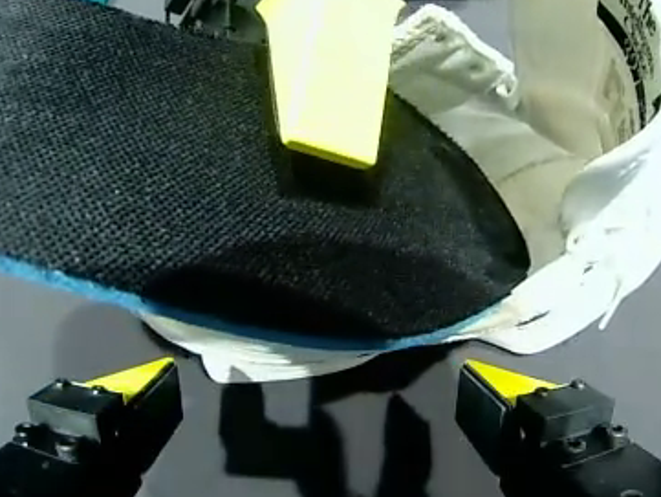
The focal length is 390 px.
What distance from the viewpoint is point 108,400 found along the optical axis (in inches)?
2.60

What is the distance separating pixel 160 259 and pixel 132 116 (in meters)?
0.022

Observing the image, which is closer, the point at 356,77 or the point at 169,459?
the point at 356,77

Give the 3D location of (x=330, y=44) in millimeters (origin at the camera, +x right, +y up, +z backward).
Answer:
(0, 35, -60)

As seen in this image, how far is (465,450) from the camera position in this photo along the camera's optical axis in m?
0.162

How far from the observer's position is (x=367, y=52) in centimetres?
6.4

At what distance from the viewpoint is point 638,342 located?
173mm

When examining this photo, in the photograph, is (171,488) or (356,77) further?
(171,488)

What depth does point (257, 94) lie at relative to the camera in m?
0.067

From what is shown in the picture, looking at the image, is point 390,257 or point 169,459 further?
point 169,459

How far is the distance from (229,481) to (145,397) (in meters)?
0.109

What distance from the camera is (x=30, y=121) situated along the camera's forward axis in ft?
0.130

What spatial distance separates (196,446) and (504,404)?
0.149 meters

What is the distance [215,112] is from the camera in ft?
0.197

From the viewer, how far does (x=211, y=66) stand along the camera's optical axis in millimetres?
63

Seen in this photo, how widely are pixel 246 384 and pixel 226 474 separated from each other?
48 mm

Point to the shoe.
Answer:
(588,63)

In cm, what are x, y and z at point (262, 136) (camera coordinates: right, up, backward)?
(-1.2, 1.9, -6.5)

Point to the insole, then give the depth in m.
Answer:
(96, 154), 0.045 m
